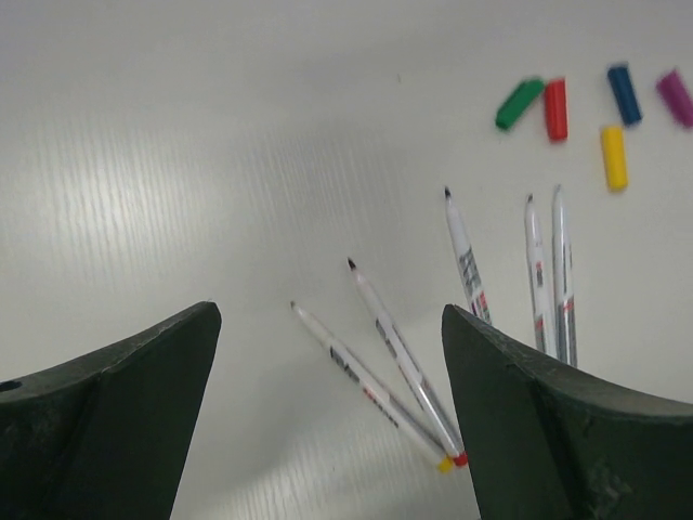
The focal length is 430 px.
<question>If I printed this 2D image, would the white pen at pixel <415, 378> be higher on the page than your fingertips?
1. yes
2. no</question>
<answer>2</answer>
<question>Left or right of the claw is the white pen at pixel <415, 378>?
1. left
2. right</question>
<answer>2</answer>
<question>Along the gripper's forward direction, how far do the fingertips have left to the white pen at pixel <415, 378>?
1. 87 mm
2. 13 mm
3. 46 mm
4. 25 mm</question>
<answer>4</answer>
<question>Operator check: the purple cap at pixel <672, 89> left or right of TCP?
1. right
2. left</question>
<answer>1</answer>
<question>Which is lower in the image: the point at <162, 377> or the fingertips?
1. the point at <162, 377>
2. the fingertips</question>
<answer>1</answer>
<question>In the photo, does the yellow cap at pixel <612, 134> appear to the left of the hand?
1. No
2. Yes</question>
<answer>1</answer>
